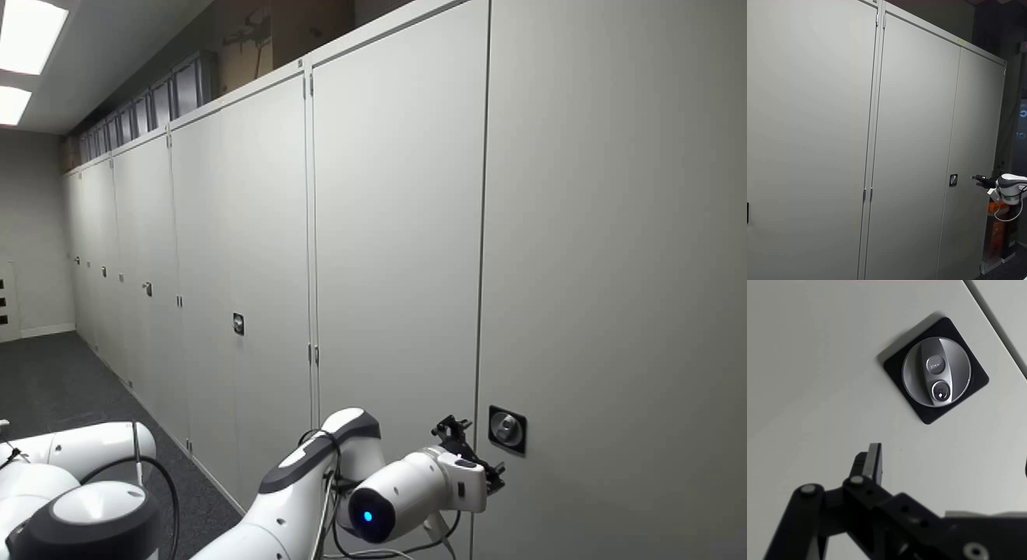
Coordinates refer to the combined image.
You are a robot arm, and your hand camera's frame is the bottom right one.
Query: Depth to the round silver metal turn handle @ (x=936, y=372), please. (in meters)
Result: approx. 0.28m
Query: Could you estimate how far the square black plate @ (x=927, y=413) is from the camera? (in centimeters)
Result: approx. 30cm
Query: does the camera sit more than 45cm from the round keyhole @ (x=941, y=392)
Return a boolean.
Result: false
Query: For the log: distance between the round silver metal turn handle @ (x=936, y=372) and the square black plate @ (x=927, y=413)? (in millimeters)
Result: approx. 48mm
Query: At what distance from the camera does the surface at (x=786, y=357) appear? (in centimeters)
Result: approx. 30cm
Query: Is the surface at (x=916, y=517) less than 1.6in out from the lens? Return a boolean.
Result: false
